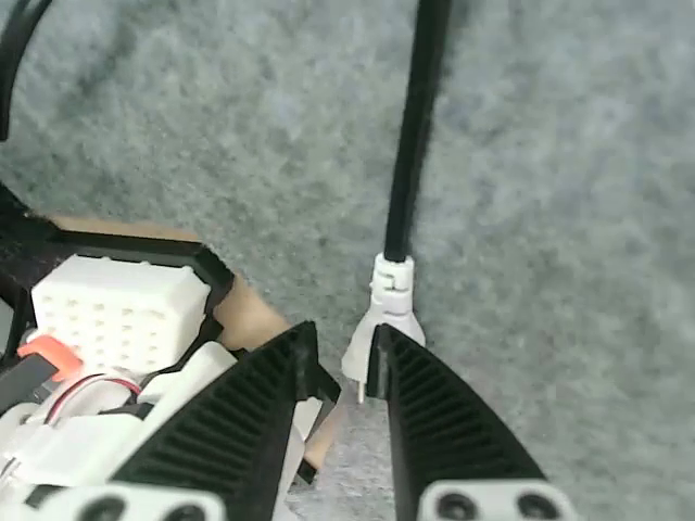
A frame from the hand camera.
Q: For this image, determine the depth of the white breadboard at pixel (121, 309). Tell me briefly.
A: Maybe 14 cm.
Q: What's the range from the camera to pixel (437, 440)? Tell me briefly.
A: Depth: 9 cm.
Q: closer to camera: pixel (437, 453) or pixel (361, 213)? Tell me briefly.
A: Pixel (437, 453), by the look of it.
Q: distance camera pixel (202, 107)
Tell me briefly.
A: 11 cm.
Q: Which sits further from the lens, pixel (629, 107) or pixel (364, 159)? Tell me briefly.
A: Pixel (364, 159), I'd say.
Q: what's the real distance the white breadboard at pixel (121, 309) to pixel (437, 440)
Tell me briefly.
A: Approximately 10 cm.
